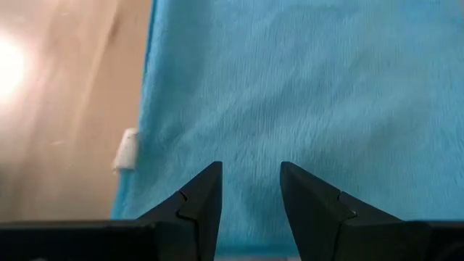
Please report the distance between the fingertips and the small white tag. I need it in cm. Number only.

7.9

